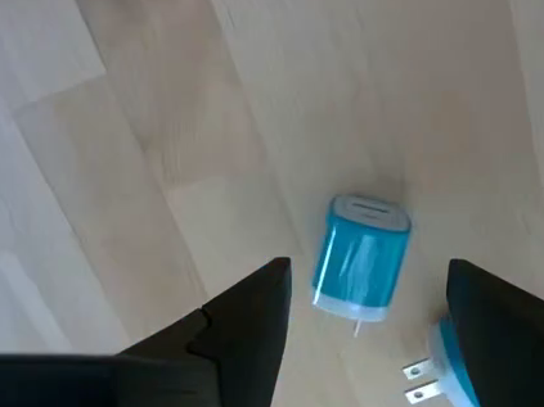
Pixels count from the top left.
- gap fingertips the light-blue block located at (362,257): 31 millimeters.
